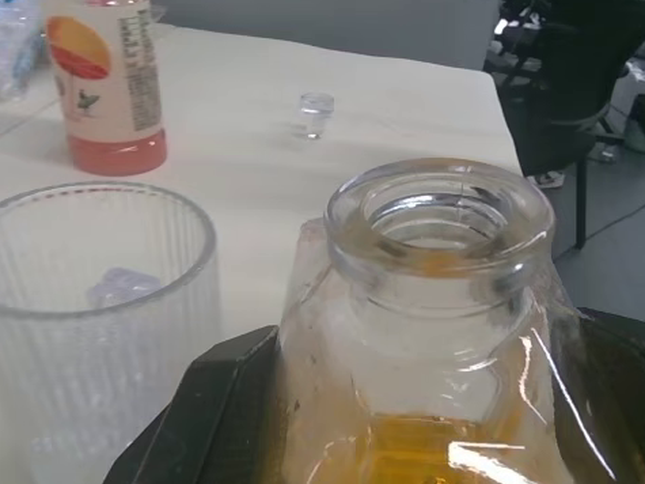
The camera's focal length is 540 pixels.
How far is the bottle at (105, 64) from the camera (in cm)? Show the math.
True span ≈ 5.8 cm
Endpoints: (54, 70), (154, 59)
Span in pixels = √((154 - 54)² + (70 - 59)²) = 101 px
Distance from the camera = focal length × true span / span in pixels = 540 × 5.8 / 101 = 31.0 cm
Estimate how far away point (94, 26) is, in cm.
30.5
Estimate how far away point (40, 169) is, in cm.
34.5
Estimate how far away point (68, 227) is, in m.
0.171
